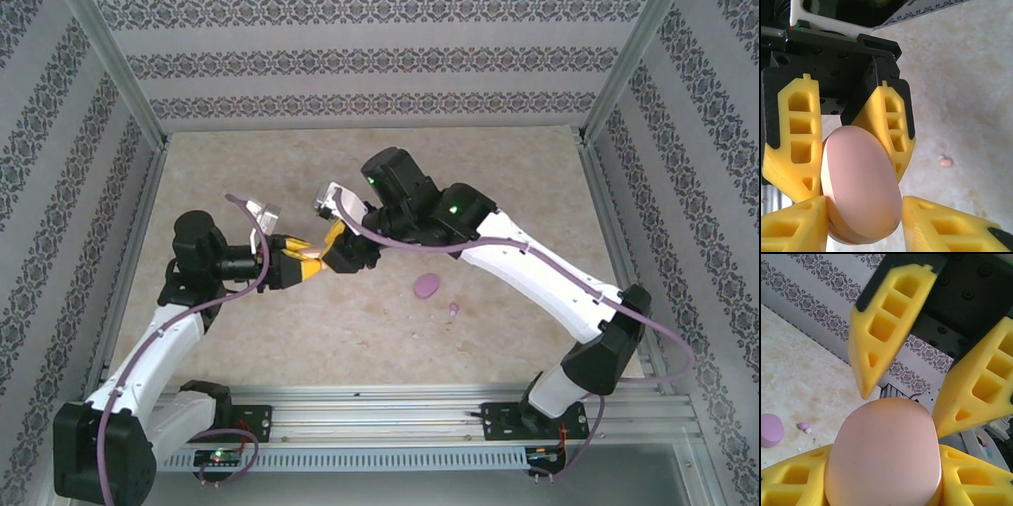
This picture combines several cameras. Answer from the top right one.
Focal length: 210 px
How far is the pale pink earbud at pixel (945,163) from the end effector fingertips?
0.32 m
